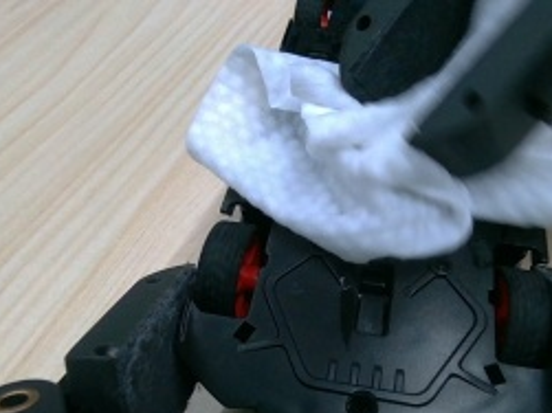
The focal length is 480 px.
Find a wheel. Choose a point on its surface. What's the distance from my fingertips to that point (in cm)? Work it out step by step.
Where the fingertips would meet: pixel (359, 295), depth ≈ 11.4 cm
Wheel: pixel (232, 247), depth ≈ 8.6 cm
Forward = object depth - fingertip depth = 8.6 - 11.4 = -2.8 cm
Right of the fingertips ≈ -2.5 cm
Down from the fingertips ≈ -1.0 cm
Straight-line distance = sqrt(forward^2 + right^2 + down^2) = sqrt((-2.8)^2 + (-2.5)^2 + (-1.0)^2) = 3.9 cm
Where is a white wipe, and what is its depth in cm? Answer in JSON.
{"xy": [313, 154], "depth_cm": 8.6}
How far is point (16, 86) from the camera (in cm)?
19.1
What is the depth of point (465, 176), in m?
0.088
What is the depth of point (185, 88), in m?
0.183
